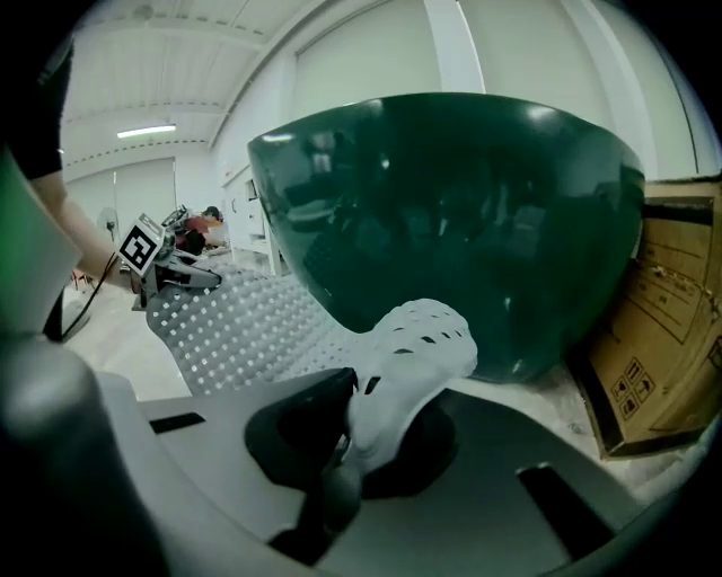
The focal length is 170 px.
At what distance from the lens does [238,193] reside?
1.048 metres

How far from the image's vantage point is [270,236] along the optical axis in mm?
920

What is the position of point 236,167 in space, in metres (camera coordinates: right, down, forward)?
(-1.724, -1.642, 1.731)

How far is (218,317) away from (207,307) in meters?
0.031

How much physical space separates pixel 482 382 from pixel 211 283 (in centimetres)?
63.0

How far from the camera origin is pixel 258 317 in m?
0.349

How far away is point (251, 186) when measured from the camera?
97.6cm

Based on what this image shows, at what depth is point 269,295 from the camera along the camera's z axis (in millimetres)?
391

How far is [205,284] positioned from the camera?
248 millimetres

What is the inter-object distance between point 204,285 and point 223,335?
4.17 inches

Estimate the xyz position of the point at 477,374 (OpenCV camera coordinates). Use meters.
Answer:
(0.275, 0.210, 0.334)

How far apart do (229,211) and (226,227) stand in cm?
101.3

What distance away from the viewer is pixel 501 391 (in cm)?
29.9

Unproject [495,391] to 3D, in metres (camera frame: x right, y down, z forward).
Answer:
(0.315, 0.247, 0.302)

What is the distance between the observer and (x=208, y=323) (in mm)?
264

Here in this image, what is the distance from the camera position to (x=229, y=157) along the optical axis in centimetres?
217.7
